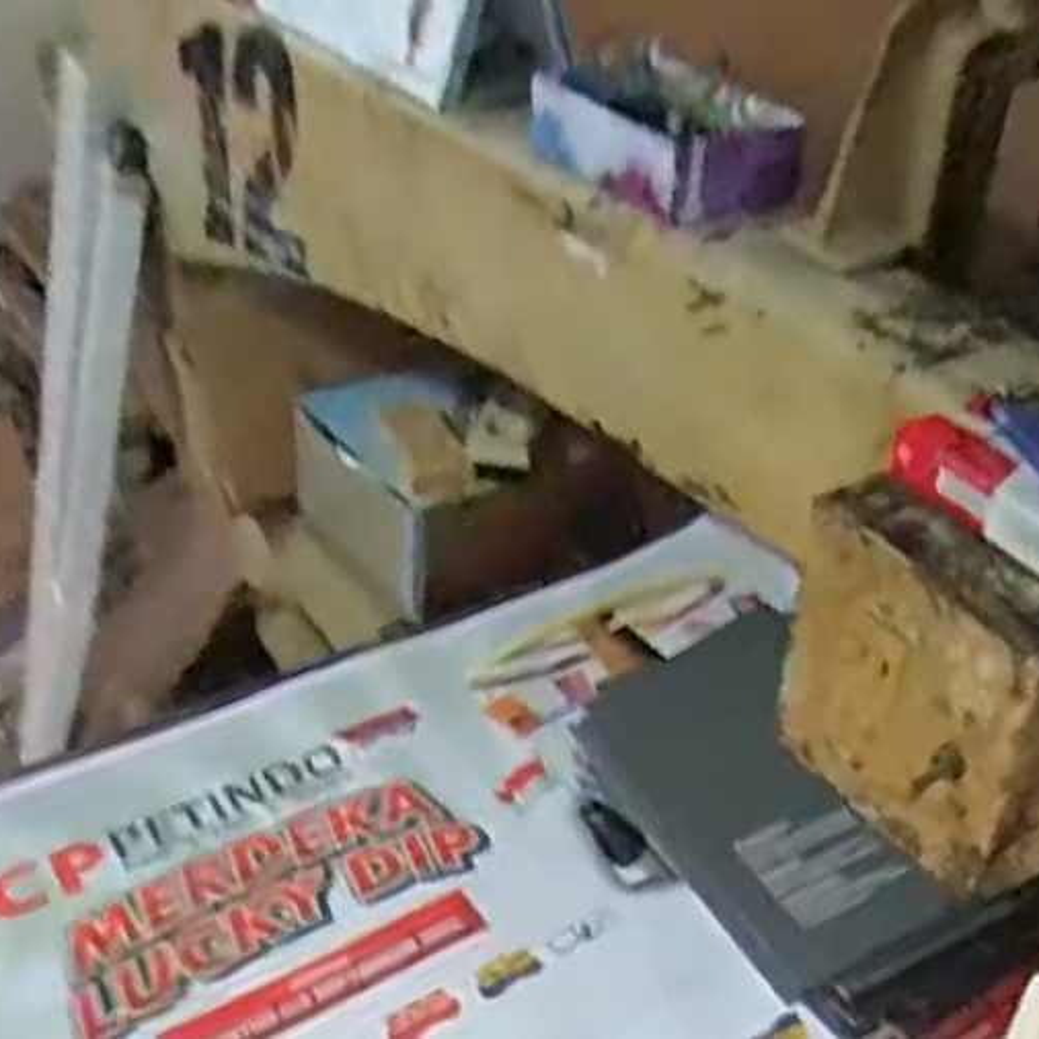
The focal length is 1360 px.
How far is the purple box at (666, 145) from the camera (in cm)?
81.4
